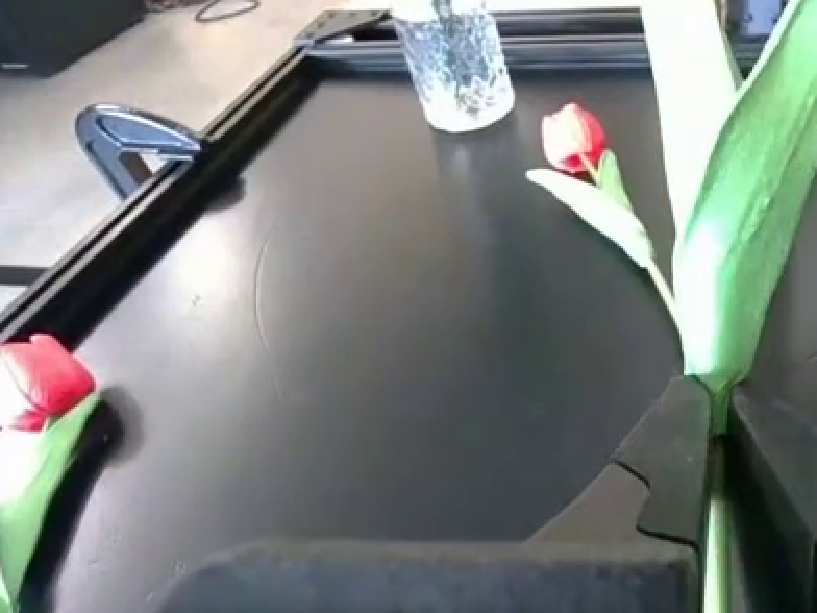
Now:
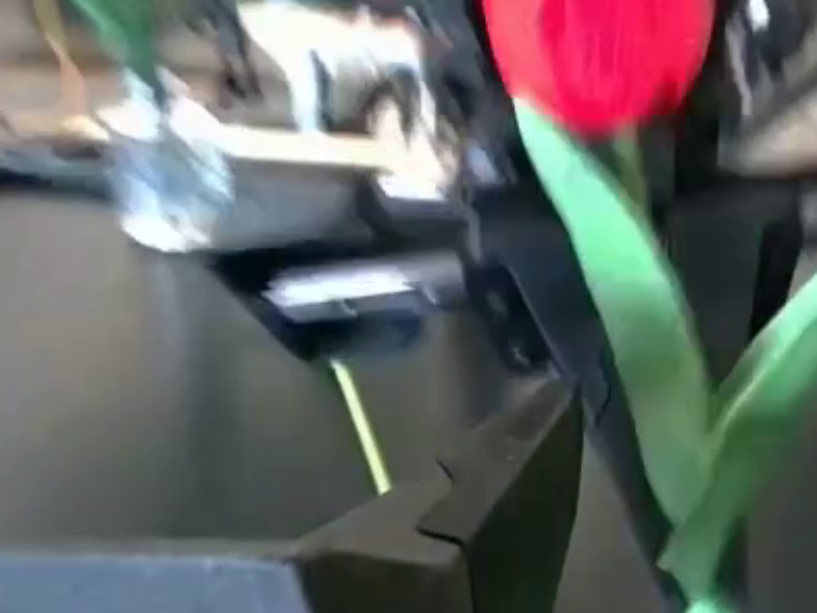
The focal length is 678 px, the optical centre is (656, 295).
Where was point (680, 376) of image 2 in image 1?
moved
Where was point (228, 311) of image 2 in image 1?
[532, 207]
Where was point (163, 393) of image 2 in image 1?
[499, 305]
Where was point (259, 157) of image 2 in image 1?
[519, 13]
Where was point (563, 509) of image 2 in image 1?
on the gripper
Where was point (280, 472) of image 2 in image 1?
[622, 399]
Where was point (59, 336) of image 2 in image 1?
[401, 243]
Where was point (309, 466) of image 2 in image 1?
[647, 392]
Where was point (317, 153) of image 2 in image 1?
out of view
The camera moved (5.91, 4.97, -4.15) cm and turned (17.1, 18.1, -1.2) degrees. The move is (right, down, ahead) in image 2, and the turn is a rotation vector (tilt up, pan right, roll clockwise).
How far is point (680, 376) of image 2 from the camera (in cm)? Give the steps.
Match in image 1: it moved, so can't triangulate
Estimated depth ≈ 11.9 cm
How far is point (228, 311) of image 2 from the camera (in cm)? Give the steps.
Match in image 1: (532, 207)
Lens distortion: small
Without the rotation = (532, 207) rotated by (-17.1, -18.1, 1.2) degrees = (285, 409)
Shift in y = 409 - 311 = 98 px
Pixels from centre = 409 - 295 = 114 px
Depth = (focal length * move down - pixels from centre * move ahead) / shift = (678 * 4.97 - 114 * (-4.15)) / 98 = (3369.66 - (-473.1)) / 98 = 3842.76 / 98 = 39.2 cm
